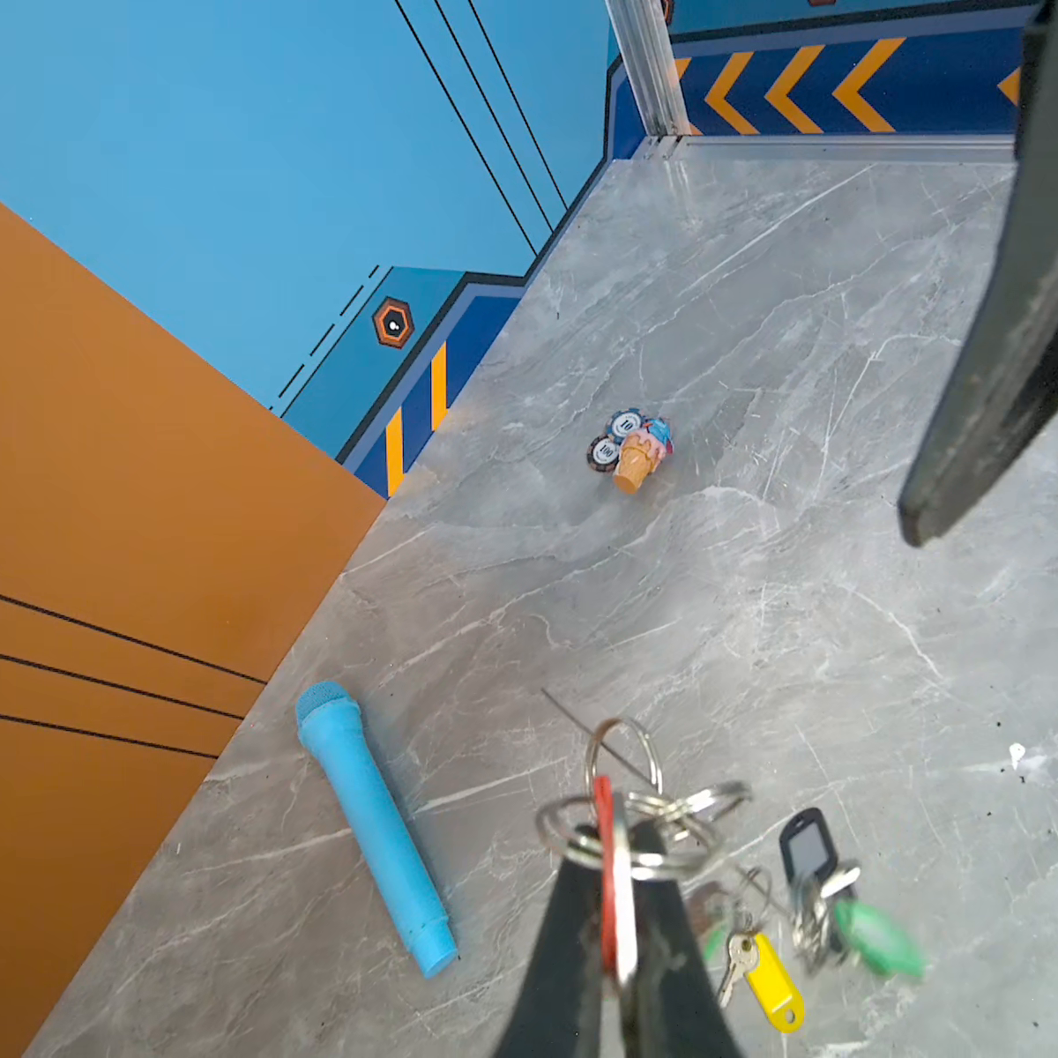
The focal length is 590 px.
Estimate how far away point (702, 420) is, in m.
0.537
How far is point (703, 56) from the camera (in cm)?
71.9
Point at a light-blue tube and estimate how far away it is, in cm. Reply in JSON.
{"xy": [328, 714], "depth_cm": 48.6}
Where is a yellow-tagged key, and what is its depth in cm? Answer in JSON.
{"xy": [769, 979], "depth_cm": 34.1}
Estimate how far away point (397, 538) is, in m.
0.609
